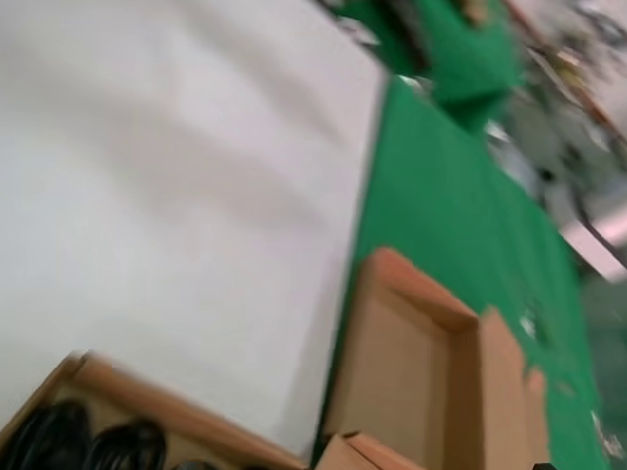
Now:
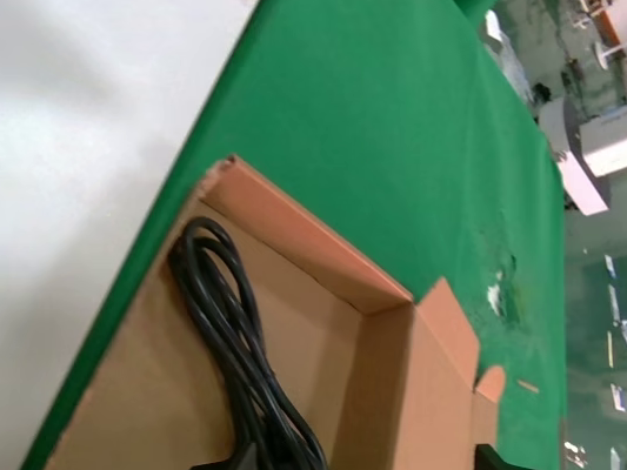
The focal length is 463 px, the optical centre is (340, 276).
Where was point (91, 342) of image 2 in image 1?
[335, 333]
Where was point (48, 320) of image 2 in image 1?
[319, 322]
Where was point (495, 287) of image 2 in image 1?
[527, 320]
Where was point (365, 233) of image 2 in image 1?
[441, 285]
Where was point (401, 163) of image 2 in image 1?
[454, 243]
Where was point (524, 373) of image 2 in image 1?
[560, 379]
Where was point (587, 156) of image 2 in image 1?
[598, 226]
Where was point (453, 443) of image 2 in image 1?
[516, 410]
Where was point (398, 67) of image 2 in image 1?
[441, 184]
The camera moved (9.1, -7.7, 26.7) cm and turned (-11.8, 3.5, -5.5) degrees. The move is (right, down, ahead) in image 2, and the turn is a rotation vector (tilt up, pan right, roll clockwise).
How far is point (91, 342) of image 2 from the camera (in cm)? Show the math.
Same point in image 1: (335, 333)
Lens distortion: small
With the camera's turn undone = (335, 333) rotated by (11.8, -3.5, 5.5) degrees = (306, 235)
Parallax in x = 306 - 91 = 215 px
Pixels from centre = 306 - 340 = -34 px
Depth = (focal length · move right - pixels from centre · move ahead) / parallax = (463 · 9.1 - (-34) · 26.7) / 215 = (4213.3 - (-907.8)) / 215 = 5121.1 / 215 = 23.8 cm
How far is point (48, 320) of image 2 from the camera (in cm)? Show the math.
Same point in image 1: (319, 322)
Lens distortion: small
With the camera's turn undone = (319, 322) rotated by (11.8, -3.5, 5.5) degrees = (291, 223)
Parallax in x = 291 - 48 = 243 px
Pixels from centre = 291 - 340 = -49 px
Depth = (focal length · move right - pixels from centre · move ahead) / parallax = (463 · 9.1 - (-49) · 26.7) / 243 = (4213.3 - (-1308.3)) / 243 = 5521.6 / 243 = 22.7 cm
